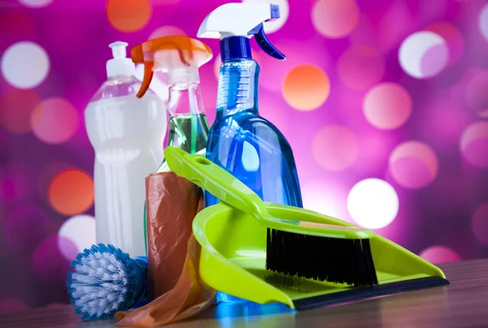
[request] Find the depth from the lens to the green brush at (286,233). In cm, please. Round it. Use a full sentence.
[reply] In this image, the depth of the green brush at (286,233) is roughly 68cm.
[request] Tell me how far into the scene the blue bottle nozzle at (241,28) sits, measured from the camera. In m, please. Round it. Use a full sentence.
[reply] The blue bottle nozzle at (241,28) appears at a camera distance of 0.78m.
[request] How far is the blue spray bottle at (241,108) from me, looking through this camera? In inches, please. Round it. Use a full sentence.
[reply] The distance between the lens and the blue spray bottle at (241,108) is 31in.
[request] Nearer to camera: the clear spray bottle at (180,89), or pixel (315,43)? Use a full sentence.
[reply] Comparing the clear spray bottle at (180,89) with pixel (315,43), the nearer to the camera is the clear spray bottle at (180,89).
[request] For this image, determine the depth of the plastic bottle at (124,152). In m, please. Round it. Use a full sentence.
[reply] In camera coordinates, the plastic bottle at (124,152) has a depth of 0.92m.
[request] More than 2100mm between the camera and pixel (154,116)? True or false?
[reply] false
